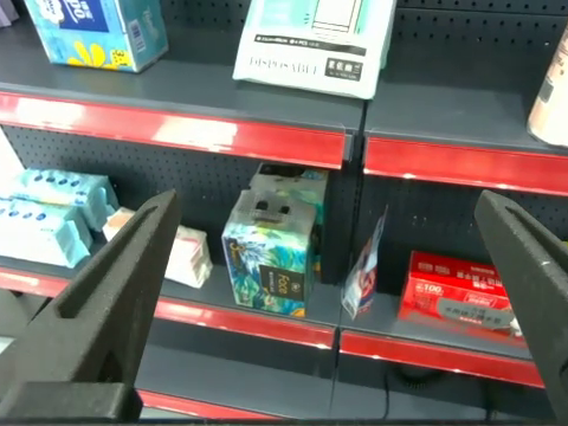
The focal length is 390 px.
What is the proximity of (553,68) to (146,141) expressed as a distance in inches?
17.63

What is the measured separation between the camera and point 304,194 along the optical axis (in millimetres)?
657

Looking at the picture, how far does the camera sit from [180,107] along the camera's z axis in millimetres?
451

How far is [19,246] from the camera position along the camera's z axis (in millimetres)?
790

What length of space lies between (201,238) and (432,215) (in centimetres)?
46.2

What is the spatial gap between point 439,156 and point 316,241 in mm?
305

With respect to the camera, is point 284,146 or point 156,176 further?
point 156,176

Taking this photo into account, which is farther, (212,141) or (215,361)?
(215,361)

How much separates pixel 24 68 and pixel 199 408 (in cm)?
80.8

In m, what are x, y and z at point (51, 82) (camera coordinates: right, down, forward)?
(-0.293, -0.165, 0.502)

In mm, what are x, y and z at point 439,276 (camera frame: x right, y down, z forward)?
(258, 106, 628)

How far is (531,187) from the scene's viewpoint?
397 mm

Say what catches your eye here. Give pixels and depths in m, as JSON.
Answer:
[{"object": "green box", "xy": [272, 253], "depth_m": 0.598}, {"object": "light blue pack", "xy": [42, 213], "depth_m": 0.777}]

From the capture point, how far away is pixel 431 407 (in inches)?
36.55

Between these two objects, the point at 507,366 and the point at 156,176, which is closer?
the point at 507,366

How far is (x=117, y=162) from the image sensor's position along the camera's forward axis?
2.917ft

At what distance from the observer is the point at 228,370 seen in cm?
99.7

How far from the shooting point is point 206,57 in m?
0.576
